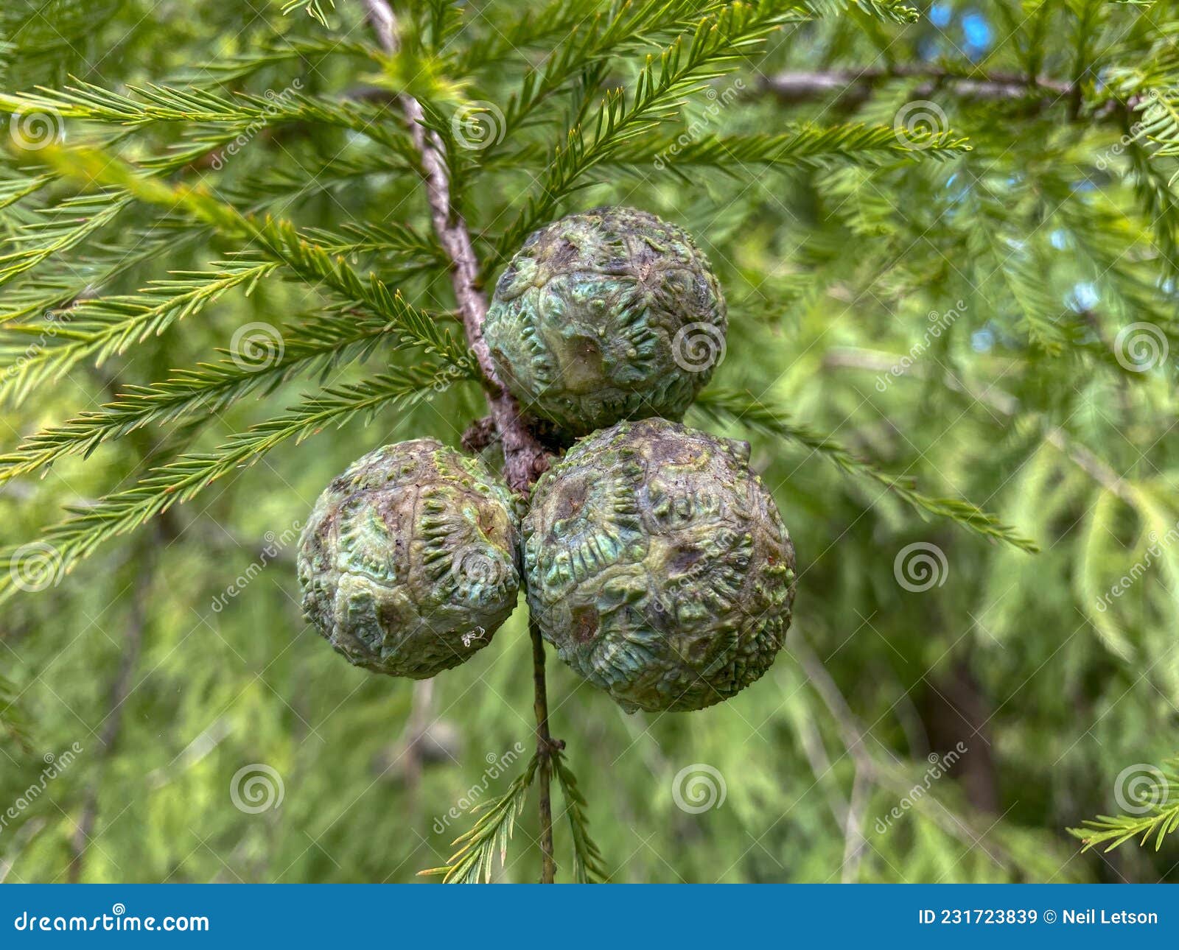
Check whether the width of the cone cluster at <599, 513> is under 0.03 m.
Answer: No
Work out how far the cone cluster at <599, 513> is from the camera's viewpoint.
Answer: Around 11.9 cm.
